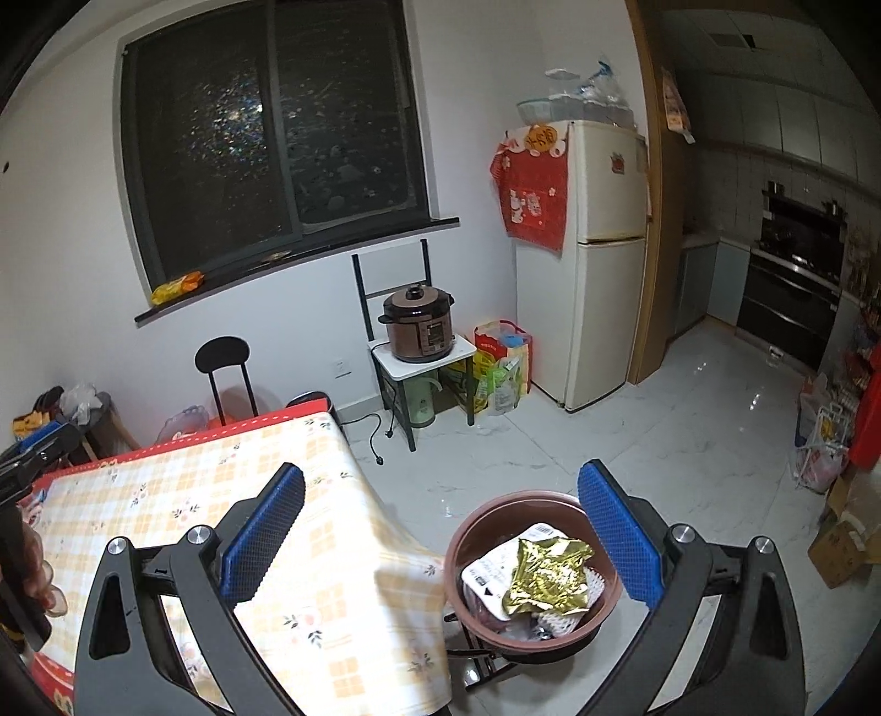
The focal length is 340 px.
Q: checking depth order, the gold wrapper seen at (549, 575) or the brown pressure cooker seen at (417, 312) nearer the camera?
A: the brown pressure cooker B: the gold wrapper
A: B
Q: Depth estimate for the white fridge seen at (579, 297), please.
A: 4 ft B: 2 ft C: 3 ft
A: A
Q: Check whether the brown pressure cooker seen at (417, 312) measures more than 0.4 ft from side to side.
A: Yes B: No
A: A
